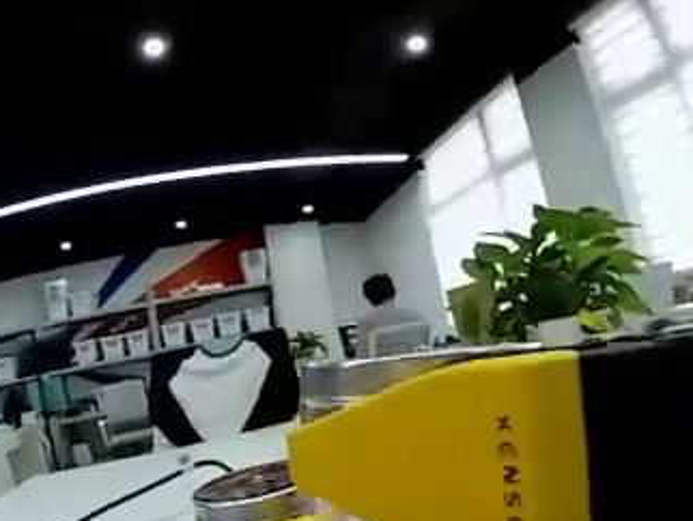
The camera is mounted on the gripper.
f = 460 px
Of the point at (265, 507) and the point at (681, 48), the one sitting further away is the point at (681, 48).
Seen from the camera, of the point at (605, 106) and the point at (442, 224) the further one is the point at (442, 224).
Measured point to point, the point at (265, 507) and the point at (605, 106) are 2.89 m apart.
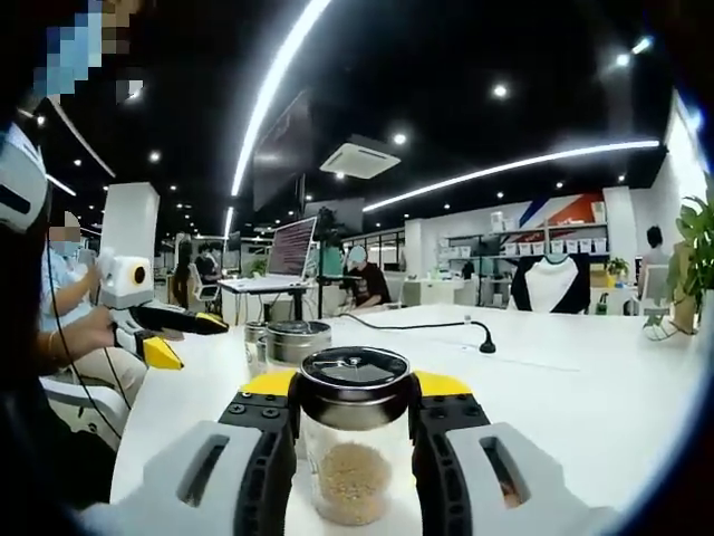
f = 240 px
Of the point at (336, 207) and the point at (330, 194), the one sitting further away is the point at (330, 194).
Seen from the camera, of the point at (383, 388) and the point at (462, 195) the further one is the point at (462, 195).
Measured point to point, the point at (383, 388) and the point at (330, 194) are 5.32 m apart.
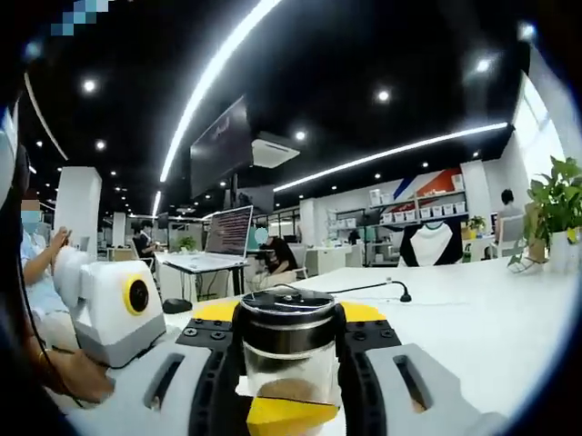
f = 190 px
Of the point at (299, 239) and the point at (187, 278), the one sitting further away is the point at (299, 239).
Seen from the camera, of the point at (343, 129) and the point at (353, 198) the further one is the point at (353, 198).
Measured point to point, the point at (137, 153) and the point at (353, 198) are 5.96 m apart.
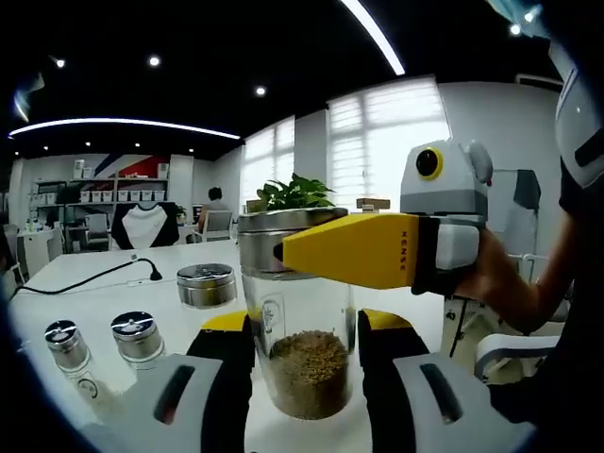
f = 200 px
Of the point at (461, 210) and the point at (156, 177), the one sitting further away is the point at (156, 177).
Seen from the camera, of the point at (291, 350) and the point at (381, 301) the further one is the point at (381, 301).
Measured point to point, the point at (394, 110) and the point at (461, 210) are 2.61 m apart.
